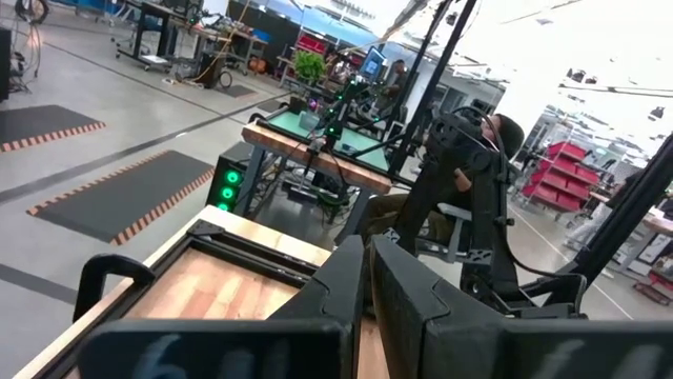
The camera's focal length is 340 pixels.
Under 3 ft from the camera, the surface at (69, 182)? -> Nope.
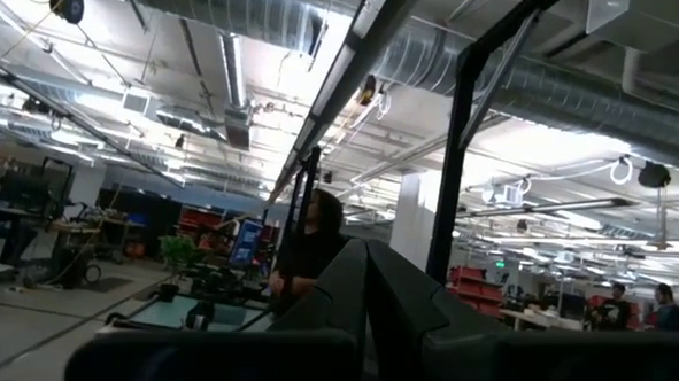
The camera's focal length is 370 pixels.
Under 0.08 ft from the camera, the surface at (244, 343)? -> Nope.
